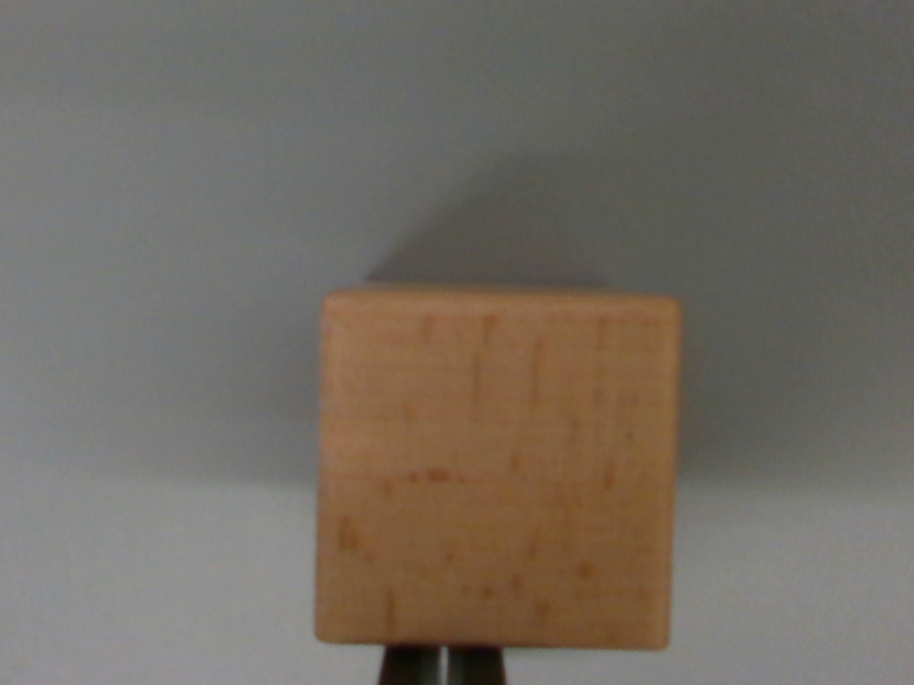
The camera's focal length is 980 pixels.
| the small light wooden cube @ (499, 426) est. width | 4.1cm. |
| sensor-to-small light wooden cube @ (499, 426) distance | 11.4cm. |
